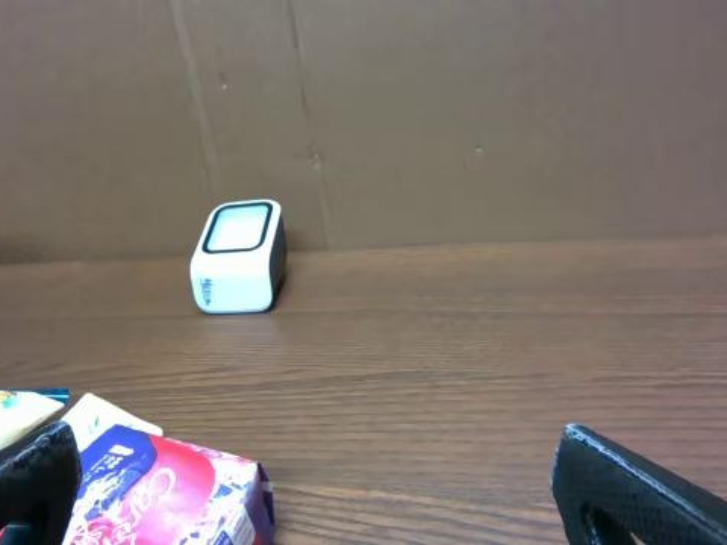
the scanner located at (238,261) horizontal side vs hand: Left.
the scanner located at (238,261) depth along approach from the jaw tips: 0.402 metres.
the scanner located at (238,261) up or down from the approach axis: Down.
